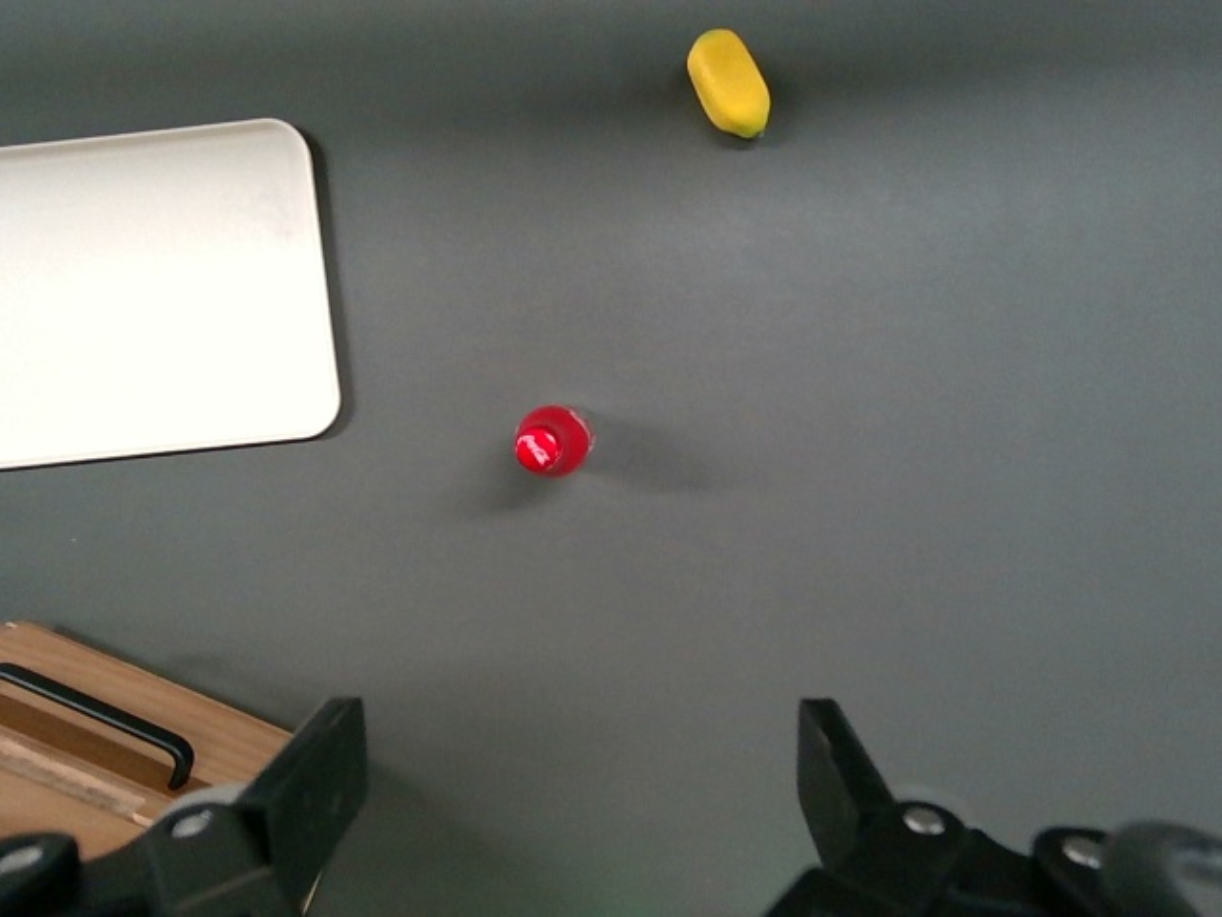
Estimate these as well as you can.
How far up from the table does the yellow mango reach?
43 mm.

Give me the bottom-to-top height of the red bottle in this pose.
163 mm.

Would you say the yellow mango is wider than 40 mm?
Yes.

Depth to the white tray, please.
627 mm.

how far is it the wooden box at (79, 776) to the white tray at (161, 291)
385 mm.

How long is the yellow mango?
85 mm.

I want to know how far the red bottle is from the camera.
476 mm.

